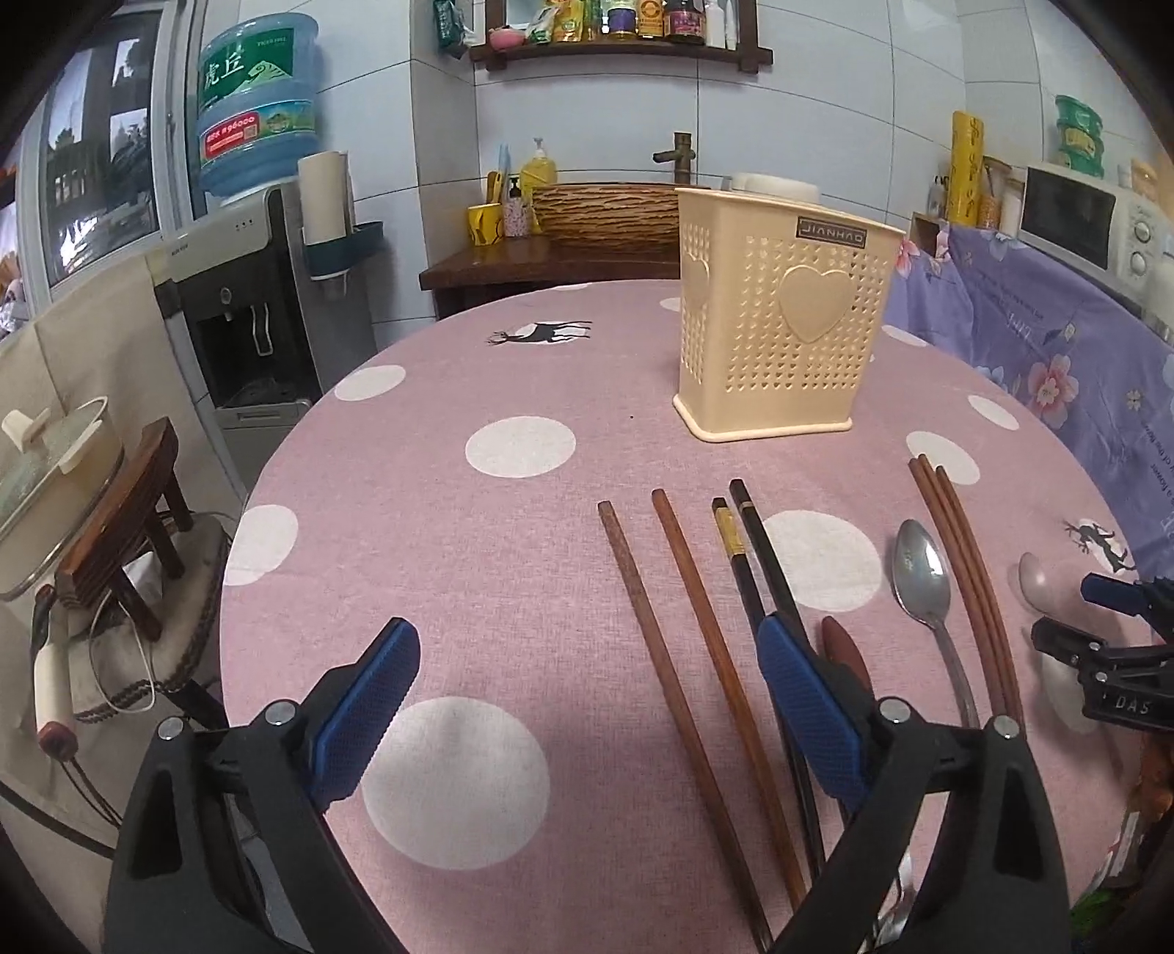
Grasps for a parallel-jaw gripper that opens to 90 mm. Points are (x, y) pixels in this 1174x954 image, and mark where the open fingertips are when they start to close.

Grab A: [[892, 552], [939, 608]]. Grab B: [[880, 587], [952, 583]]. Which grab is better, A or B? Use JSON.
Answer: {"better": "B", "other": "too_narrow"}

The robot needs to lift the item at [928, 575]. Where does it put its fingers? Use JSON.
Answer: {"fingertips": [[875, 594], [953, 572]]}

